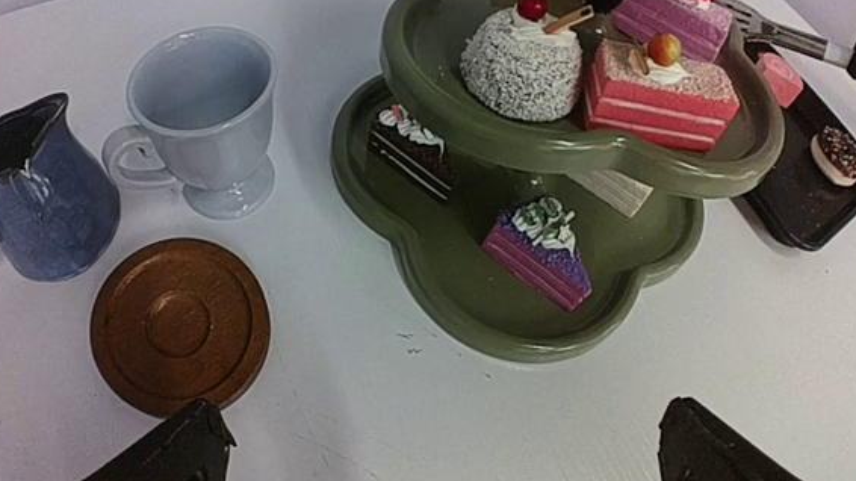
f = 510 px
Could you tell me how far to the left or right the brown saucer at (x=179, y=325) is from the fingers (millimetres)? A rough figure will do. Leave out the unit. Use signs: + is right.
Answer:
-153
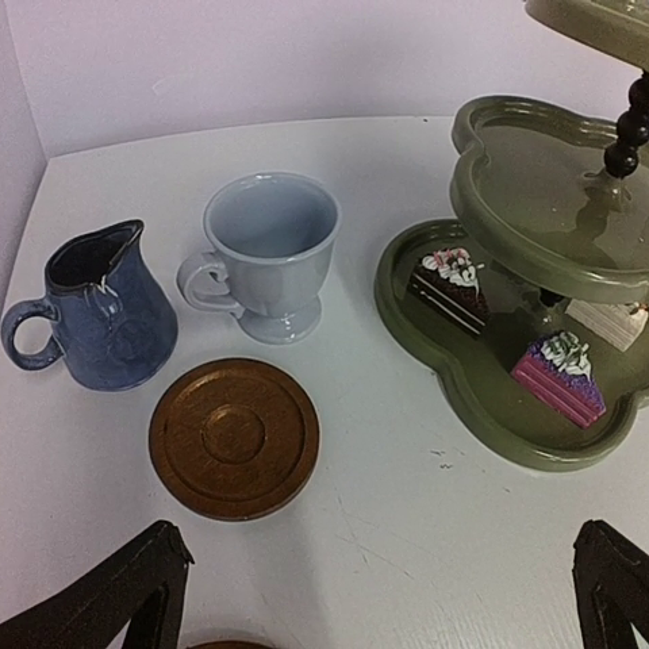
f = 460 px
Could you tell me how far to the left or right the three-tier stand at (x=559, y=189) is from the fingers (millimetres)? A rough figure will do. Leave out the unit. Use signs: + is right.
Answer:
113
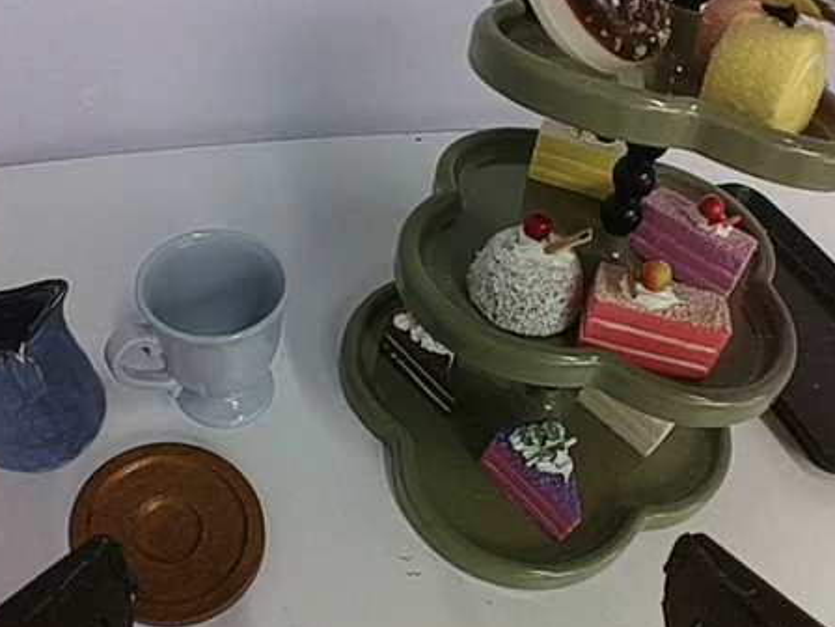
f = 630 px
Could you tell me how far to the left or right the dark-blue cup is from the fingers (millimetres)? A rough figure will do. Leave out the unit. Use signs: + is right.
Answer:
-207
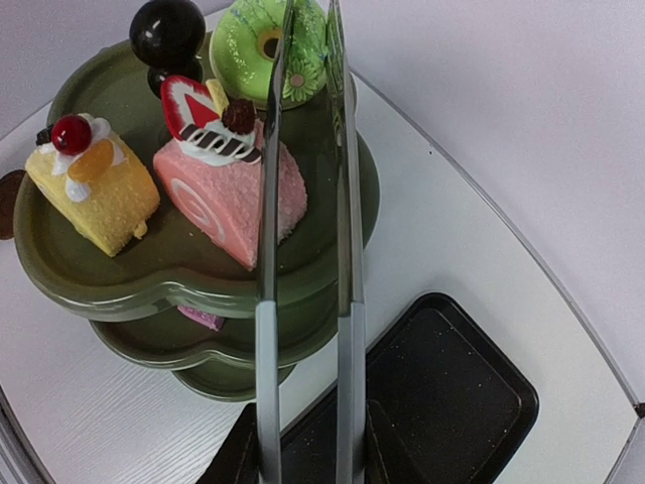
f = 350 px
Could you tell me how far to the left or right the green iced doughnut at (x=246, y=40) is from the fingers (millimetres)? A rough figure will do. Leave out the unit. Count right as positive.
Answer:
-29
